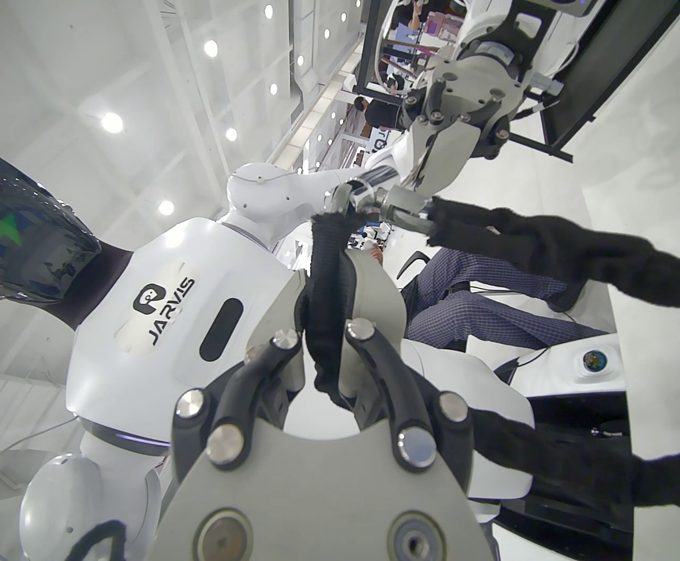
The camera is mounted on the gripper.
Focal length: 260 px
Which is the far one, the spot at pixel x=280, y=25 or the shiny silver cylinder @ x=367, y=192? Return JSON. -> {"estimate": "spot at pixel x=280, y=25"}
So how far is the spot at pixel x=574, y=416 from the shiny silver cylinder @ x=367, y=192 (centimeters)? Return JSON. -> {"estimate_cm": 82.1}
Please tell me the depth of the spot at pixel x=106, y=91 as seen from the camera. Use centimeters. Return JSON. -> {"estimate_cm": 287.3}
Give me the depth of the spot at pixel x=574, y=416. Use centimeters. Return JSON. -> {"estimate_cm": 55.5}
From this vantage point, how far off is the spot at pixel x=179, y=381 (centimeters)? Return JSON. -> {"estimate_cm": 24.2}
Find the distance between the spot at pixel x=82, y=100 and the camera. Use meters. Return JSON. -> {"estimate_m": 2.695}
